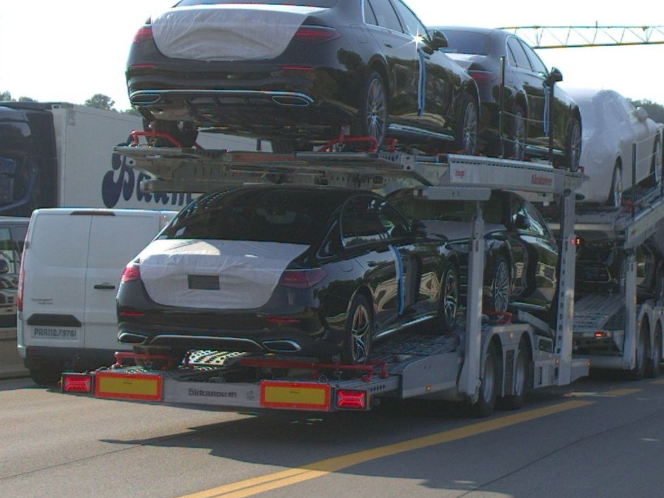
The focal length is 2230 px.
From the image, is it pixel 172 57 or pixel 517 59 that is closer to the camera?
pixel 172 57

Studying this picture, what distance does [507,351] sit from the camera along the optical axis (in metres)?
21.1

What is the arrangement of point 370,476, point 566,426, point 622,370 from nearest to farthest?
point 370,476 < point 566,426 < point 622,370

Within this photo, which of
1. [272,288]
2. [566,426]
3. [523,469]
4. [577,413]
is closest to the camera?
[523,469]

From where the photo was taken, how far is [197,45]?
1713cm

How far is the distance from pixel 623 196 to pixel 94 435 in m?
12.2

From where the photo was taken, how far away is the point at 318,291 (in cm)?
1698

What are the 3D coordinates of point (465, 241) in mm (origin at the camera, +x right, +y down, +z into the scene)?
(1306, -72, 21772)

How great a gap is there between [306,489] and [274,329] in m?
2.90

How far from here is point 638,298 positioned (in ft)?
94.6

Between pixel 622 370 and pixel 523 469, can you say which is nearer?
pixel 523 469

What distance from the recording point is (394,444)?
1737 centimetres

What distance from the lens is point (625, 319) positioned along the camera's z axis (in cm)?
2756

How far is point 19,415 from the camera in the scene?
64.8 ft

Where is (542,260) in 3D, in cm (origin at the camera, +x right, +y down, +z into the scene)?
(229, 12, 2430)

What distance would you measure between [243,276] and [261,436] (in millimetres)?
1521

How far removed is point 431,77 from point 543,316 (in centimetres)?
485

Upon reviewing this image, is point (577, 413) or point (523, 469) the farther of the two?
point (577, 413)

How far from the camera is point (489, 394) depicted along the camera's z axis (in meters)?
20.2

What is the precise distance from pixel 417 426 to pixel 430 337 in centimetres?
111

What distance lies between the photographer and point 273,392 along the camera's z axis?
16698mm

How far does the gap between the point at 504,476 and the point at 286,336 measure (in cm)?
400

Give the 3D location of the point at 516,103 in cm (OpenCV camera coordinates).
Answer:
(174, -137, 2107)
